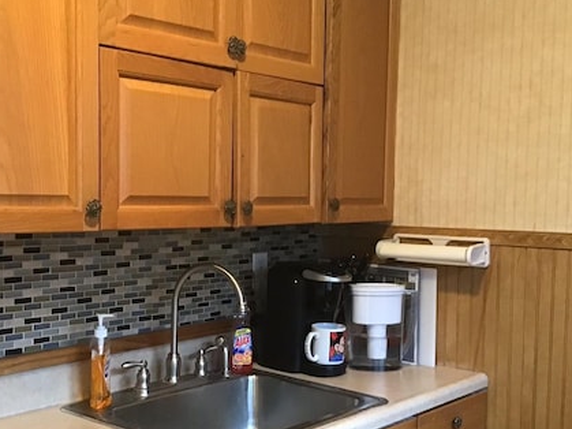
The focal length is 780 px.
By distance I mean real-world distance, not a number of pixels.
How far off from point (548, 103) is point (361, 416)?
98 cm

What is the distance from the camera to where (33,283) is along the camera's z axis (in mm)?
1774

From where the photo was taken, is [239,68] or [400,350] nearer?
[239,68]

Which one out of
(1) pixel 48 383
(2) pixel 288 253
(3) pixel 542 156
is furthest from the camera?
(2) pixel 288 253

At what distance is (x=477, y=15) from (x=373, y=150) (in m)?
0.47

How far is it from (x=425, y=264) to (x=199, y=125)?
0.90 metres

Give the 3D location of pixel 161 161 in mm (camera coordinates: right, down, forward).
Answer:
(-271, -114, 1692)

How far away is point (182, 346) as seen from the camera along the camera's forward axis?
214 cm

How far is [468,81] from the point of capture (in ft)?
7.35

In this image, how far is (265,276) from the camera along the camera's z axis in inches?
95.7

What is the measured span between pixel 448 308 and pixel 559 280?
0.34 m

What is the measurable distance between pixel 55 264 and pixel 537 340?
4.24 ft

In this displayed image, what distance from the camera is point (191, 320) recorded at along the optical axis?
85.9 inches

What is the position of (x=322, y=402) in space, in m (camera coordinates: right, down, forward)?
(0.10, 0.49, 2.00)

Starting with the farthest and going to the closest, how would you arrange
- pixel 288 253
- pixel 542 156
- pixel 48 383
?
pixel 288 253
pixel 542 156
pixel 48 383

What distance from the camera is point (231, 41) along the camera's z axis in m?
1.84

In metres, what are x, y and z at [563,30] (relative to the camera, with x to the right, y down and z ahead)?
(0.72, -0.48, 2.07)

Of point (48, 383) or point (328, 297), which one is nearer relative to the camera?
point (48, 383)

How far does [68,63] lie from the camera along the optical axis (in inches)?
59.9

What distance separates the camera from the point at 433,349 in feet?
7.61

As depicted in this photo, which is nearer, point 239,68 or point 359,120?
point 239,68

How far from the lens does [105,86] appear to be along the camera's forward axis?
62.2 inches

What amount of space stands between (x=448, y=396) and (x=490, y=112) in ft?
2.61
